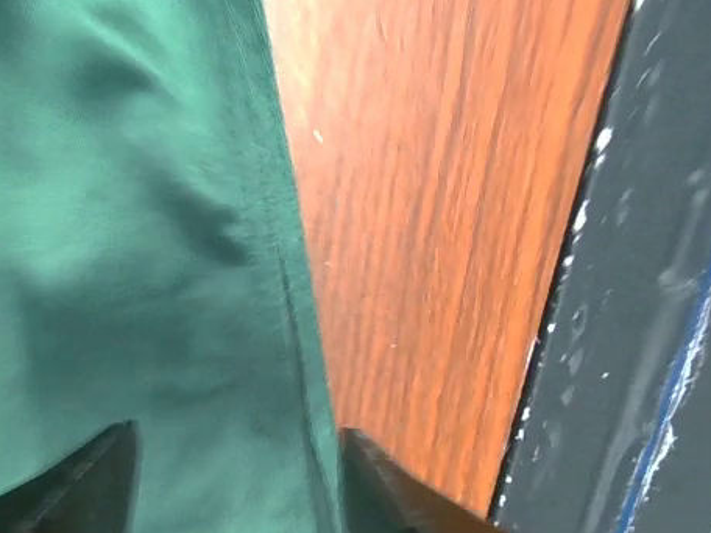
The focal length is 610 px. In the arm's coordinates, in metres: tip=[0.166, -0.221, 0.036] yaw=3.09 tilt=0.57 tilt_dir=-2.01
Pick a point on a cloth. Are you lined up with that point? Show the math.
Cloth: pixel (33, 232)
Where the gripper would land: (216, 392)
Gap right in the image ≈ -0.044 m
Gap up in the image ≈ 0.047 m
Image right, in the arm's axes = (cos(yaw), sin(yaw)) = (cos(3.09), sin(3.09)) = (-0.999, 0.052)
Image up, in the arm's axes = (-sin(yaw), cos(yaw)) = (-0.052, -0.999)
Move = gap right × image right + gap up × image up = -0.044 × (-0.999, 0.052) + 0.047 × (-0.052, -0.999) = (0.042, -0.049) m
Goal = tip + move = (0.166, -0.221) + (0.042, -0.049) = (0.208, -0.270) m
Distance to move = √(0.042² + (-0.049)²) = 0.065 m
Lined up (within 0.02 m)? 0.065 ≥ 0.02, so no
